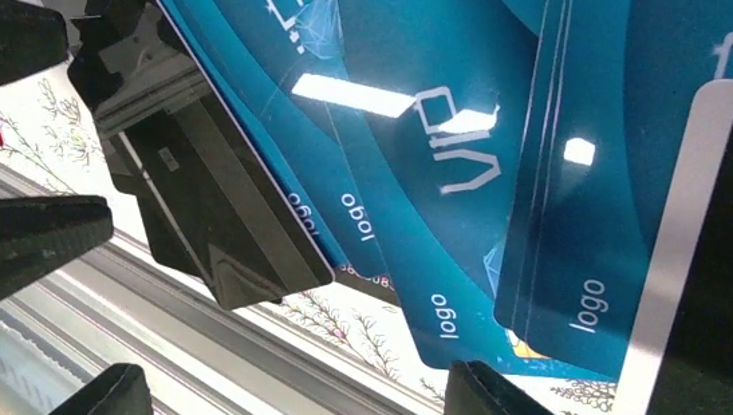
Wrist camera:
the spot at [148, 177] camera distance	15.8 centimetres
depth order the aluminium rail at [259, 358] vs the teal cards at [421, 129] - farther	The aluminium rail
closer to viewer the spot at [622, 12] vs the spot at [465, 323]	The spot at [622, 12]
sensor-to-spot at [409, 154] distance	11.1 centimetres
